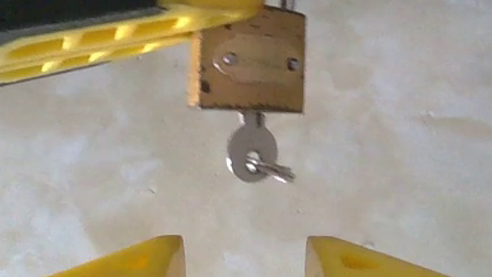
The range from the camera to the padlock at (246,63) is 11.8cm.
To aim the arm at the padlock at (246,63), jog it 0.1cm to the right and 2.3cm up.
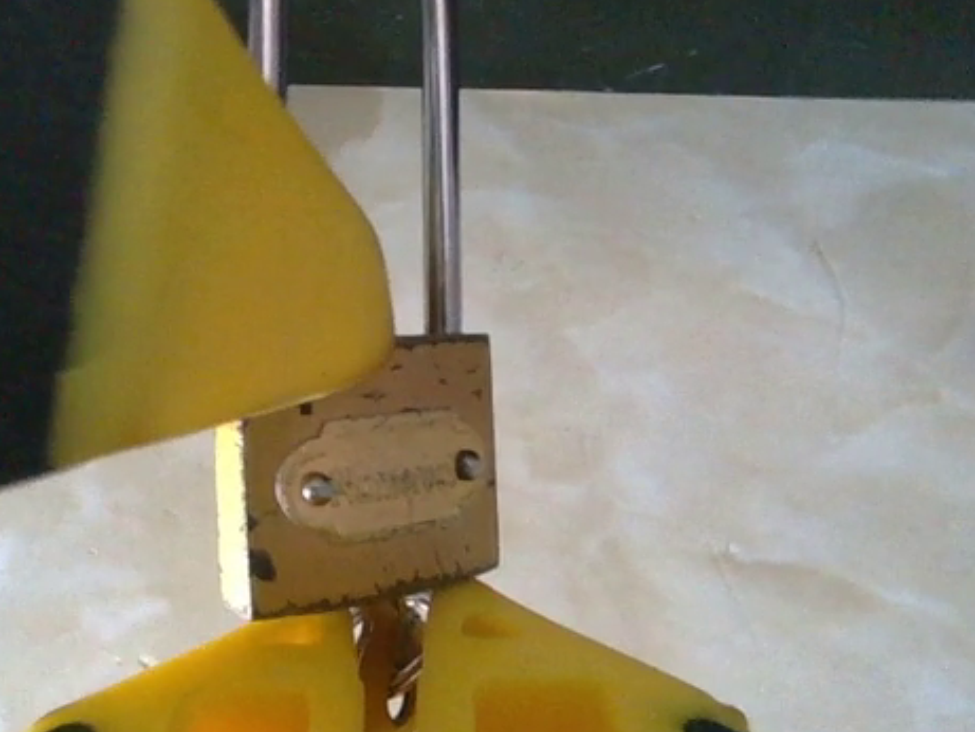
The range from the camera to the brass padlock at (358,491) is 8.1cm.
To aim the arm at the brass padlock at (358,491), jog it 0.2cm to the left and 2.2cm up.
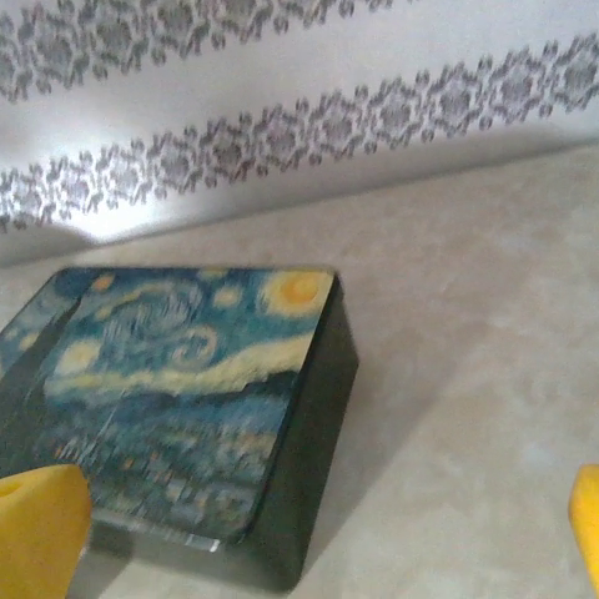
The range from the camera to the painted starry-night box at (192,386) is 27.4cm.
